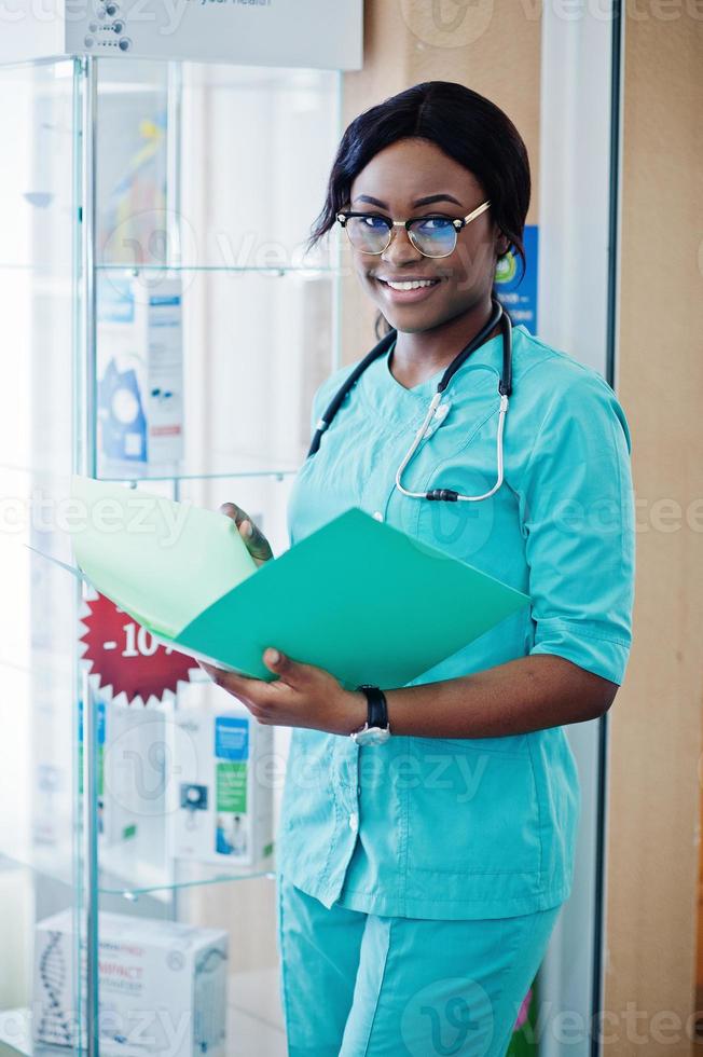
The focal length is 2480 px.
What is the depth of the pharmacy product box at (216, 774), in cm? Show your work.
Edge pixels: (206, 681), (206, 864)
Actual size ≈ 32.5 cm
Size in pixels = 864 − 681 = 183 px
Distance = focal length × actual size ÷ size in pixels = 2480 × 32.5 ÷ 183 = 440.4 cm
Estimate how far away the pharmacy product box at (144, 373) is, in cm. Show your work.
Edge pixels: (139, 269), (138, 478)
Actual size ≈ 35.5 cm
Size in pixels = √((139 − 138)² + (478 − 269)²) = 209 px
Distance = focal length × actual size ÷ size in pixels = 2480 × 35.5 ÷ 209 = 421.2 cm
